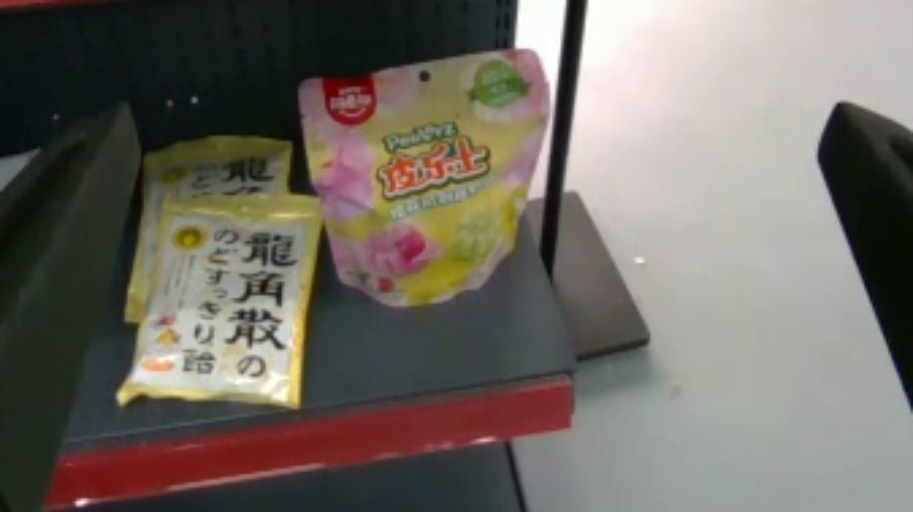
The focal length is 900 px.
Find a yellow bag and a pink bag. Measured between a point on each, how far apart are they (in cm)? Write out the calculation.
Yellow bag: pixel (231, 302), depth ~ 69.7 cm
Pink bag: pixel (423, 180), depth ~ 64.5 cm
Offset across the image ~ 17.7 cm
Depth offset = 69.7 - 64.5 = 5.2 cm
Distance = sqrt(offset across the image**2 + depth offset**2) = sqrt(17.7**2 + 5.2**2) = 18.4 cm
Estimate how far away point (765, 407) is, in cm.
122.6
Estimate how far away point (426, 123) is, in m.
0.62
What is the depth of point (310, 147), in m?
0.62
